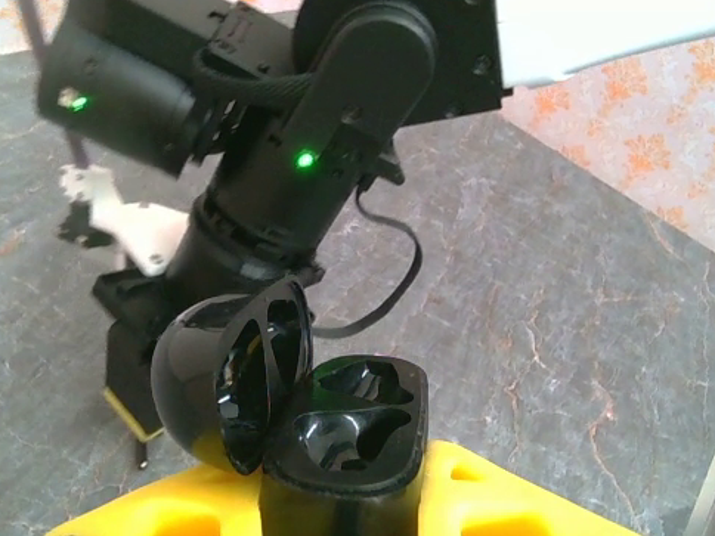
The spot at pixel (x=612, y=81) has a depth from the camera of 71.7 centimetres.
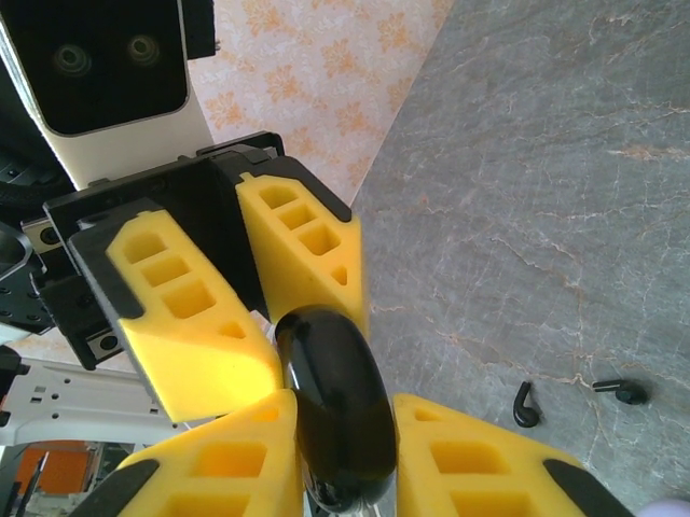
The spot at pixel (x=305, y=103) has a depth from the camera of 66.2 centimetres.
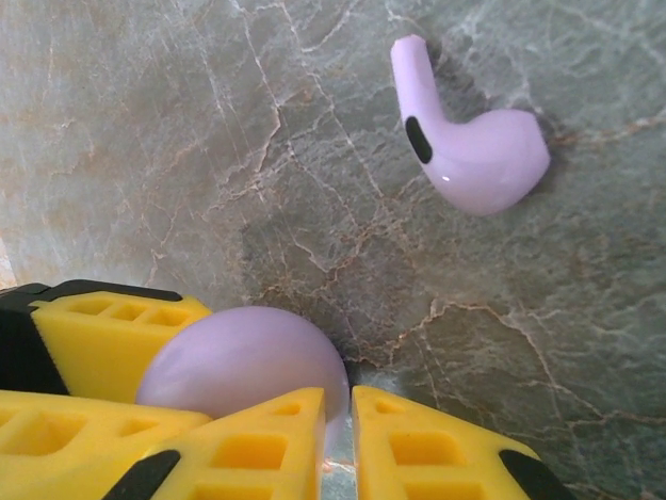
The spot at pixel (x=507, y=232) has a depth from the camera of 6.9 centimetres.
